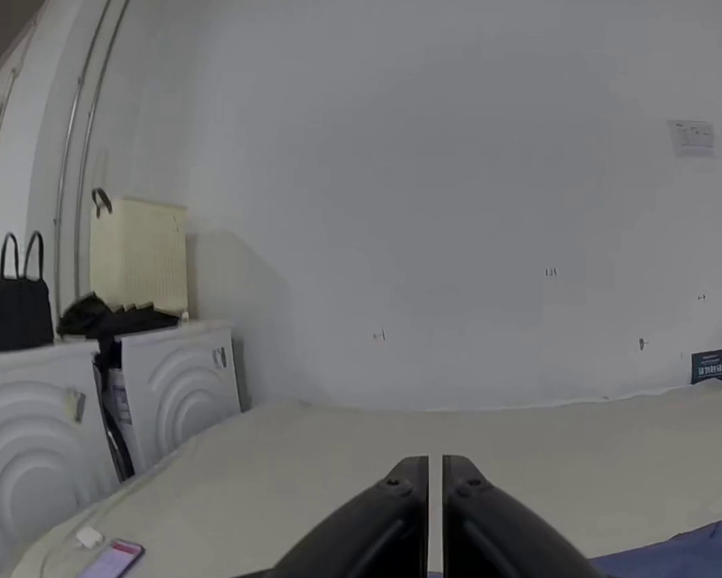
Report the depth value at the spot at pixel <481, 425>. ~1.03 m
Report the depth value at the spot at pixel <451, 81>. ~1.33 m
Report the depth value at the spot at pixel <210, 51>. ~1.76 m
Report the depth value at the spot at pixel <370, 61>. ~1.44 m
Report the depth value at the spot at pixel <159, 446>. ~1.04 m
